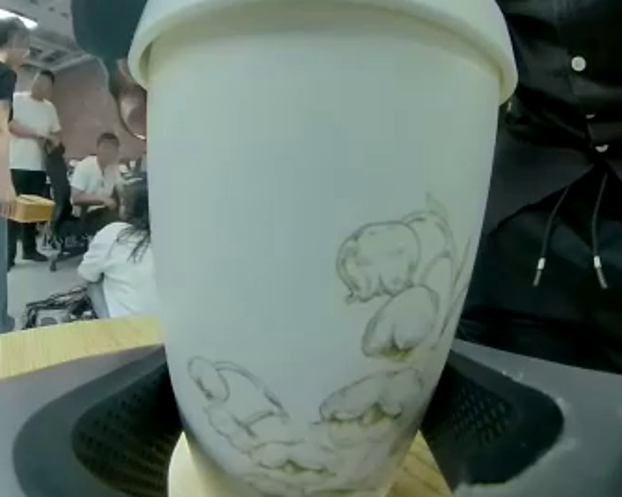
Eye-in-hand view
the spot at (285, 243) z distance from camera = 7 cm
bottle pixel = (322, 282)
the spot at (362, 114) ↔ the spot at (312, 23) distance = 3 cm
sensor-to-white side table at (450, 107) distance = not visible
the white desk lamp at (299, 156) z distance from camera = no white desk lamp in view
